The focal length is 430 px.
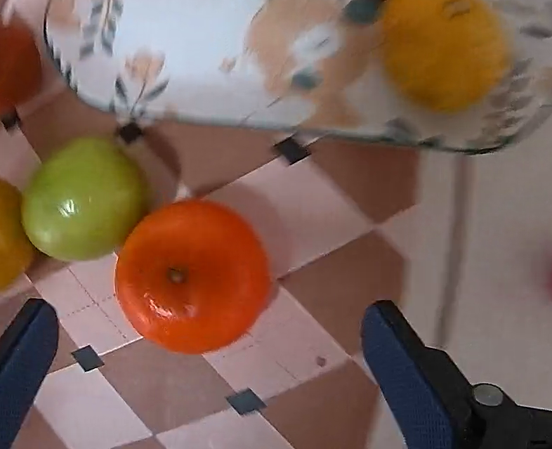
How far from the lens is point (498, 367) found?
0.183 m

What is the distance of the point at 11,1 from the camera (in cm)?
23.0

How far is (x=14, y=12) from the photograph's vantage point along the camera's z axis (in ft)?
0.749

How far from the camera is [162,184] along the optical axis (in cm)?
20.6

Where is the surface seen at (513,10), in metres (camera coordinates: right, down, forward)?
(0.132, -0.107, 0.185)

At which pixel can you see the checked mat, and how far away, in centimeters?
(280, 421), 19.0 centimeters

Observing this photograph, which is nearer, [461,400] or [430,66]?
[461,400]

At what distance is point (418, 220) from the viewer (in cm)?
19.4

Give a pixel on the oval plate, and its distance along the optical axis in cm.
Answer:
[98, 41], 20.4 cm

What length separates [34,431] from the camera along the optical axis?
0.198m

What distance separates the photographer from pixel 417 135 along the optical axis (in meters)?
0.172

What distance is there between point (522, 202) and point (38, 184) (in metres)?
0.224

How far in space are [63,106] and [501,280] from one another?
0.812 ft

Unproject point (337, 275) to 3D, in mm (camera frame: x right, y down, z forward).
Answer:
(28, 23, 195)

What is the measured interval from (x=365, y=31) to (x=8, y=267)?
0.206 metres

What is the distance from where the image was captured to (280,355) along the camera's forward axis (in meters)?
0.193

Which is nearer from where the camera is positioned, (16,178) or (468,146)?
(468,146)

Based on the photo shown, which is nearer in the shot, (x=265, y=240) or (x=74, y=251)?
(x=74, y=251)

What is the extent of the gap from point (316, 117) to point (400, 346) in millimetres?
112
